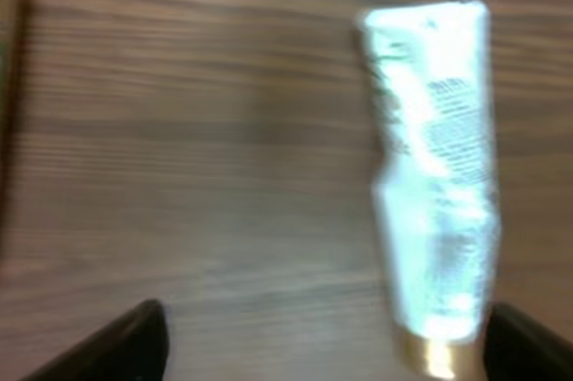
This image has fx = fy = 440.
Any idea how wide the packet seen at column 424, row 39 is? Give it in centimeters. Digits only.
7.8
